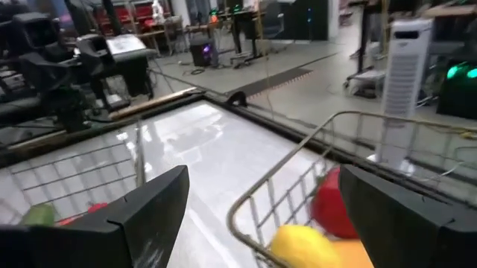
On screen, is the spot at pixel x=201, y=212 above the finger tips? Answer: no
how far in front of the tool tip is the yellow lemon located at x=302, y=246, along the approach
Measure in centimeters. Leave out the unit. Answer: 5.4
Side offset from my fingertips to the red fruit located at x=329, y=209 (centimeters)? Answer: right 7.3
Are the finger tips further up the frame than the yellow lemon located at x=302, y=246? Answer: yes
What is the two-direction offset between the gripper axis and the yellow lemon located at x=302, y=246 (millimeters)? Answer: right 37, down 95
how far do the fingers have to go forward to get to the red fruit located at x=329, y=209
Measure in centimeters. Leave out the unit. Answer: 9.8
